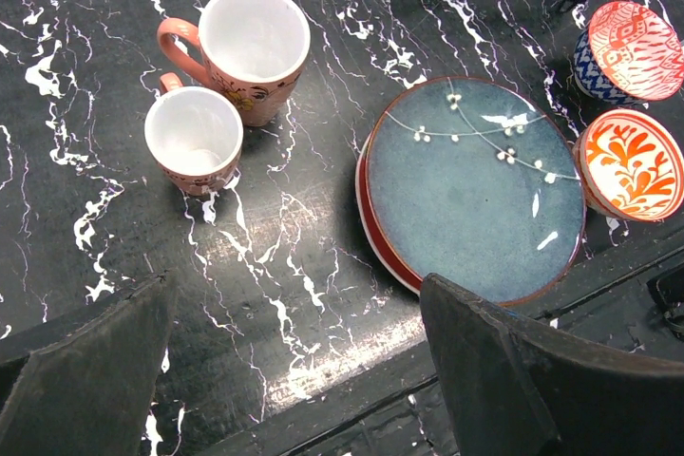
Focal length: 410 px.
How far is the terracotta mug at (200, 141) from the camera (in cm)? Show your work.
Real size ≈ 7.0 cm
Opposite edges: (146, 118), (238, 158)
Apparent size = √((238 - 146)² + (158 - 118)²) = 100 px
Distance from the camera = focal length × real size / apparent size = 410 × 7.0 / 100 = 28.7 cm
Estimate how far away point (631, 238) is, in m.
0.448
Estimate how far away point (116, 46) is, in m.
0.388
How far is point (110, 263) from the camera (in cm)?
34.7
